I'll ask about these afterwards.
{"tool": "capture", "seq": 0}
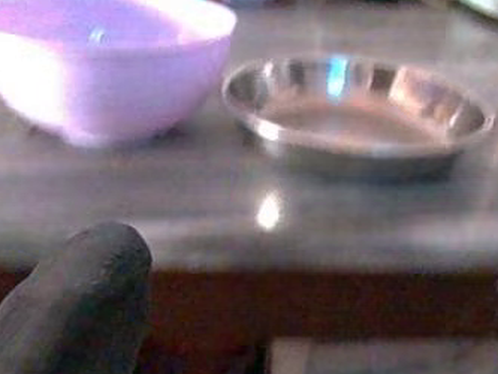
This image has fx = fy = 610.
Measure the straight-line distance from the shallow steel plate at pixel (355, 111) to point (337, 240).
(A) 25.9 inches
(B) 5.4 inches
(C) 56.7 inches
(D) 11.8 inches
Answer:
B
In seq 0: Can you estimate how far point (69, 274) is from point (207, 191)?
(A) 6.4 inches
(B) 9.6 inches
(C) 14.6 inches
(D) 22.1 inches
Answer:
B
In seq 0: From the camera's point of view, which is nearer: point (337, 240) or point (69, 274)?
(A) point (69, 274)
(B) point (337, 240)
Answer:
A
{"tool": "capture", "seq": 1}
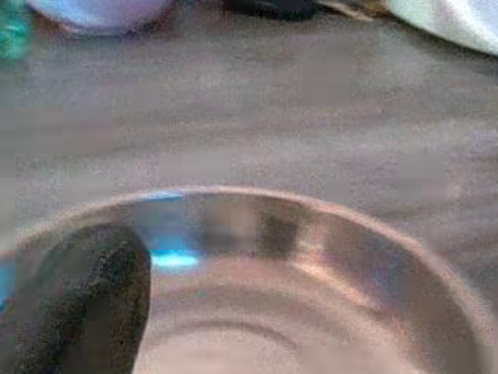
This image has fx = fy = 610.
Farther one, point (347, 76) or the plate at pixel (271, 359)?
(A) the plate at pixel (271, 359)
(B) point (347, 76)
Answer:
B
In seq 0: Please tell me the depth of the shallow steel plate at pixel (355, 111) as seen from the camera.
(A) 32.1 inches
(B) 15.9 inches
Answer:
B
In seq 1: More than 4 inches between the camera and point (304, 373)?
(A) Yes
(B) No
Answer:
A
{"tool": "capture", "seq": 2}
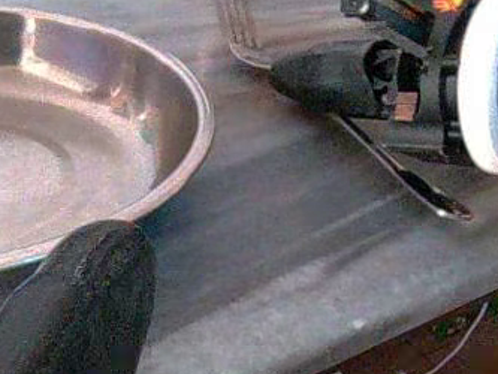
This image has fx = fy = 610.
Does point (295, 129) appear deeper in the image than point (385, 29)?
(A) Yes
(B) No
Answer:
A
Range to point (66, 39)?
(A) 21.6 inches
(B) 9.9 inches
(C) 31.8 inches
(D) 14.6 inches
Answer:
B
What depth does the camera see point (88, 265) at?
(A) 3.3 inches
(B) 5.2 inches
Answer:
A
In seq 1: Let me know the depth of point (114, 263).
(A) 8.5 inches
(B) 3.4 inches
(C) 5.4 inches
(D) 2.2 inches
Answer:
B
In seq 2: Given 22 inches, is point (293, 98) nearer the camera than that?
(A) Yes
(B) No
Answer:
A
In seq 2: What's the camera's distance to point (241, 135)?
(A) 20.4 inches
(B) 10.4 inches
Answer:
B
